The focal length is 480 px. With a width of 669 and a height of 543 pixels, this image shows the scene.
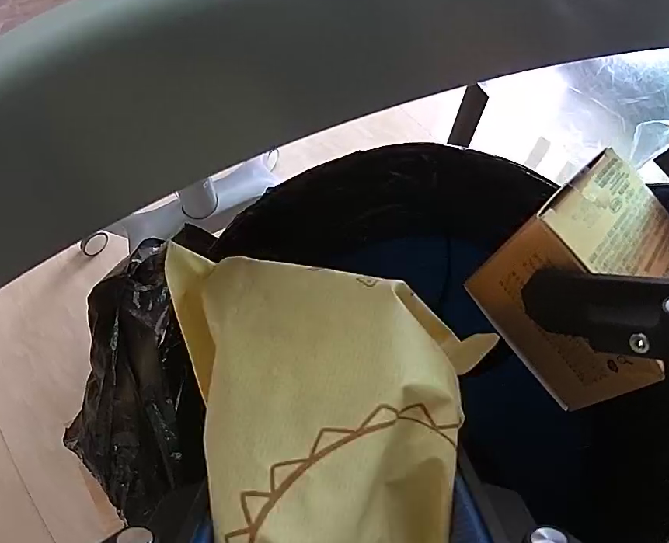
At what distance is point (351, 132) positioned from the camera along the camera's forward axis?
1.089 meters

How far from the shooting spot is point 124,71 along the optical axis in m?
0.056

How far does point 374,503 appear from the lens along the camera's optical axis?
0.267 ft

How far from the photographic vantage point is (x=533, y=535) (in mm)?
69

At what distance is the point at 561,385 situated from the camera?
0.433 feet

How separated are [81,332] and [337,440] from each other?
0.913m

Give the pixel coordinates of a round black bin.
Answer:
(577, 452)

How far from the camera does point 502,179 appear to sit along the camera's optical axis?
21.5 centimetres

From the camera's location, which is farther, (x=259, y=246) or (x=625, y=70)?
(x=625, y=70)

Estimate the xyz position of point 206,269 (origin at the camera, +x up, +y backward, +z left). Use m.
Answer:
(0.001, -0.122, 0.033)

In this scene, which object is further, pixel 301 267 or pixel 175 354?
pixel 175 354

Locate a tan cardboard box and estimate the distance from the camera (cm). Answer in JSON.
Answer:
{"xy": [555, 358], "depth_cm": 12.8}

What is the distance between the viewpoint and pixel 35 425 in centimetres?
75.9

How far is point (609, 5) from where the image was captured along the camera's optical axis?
0.305 feet

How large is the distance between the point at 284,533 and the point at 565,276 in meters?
0.086

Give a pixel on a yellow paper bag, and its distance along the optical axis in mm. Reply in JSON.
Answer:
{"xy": [336, 452], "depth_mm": 82}

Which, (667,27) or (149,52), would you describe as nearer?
(149,52)

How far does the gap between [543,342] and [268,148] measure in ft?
0.310

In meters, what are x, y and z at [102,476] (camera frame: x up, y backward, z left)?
(-0.065, -0.134, 0.078)

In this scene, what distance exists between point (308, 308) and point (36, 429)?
35.88 inches
